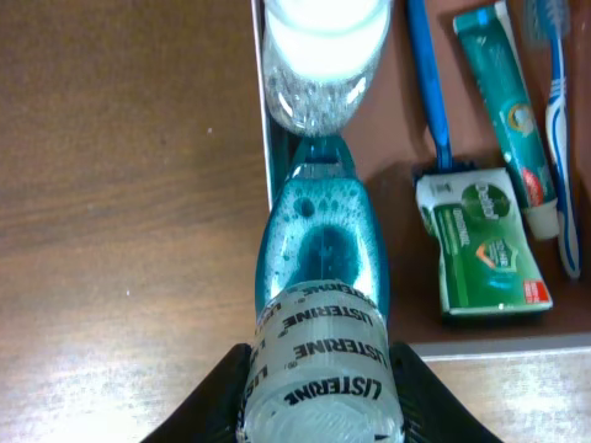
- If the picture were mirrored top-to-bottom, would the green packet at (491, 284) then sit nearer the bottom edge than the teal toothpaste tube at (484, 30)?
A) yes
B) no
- B) no
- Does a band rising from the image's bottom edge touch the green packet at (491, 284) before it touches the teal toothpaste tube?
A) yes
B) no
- A) yes
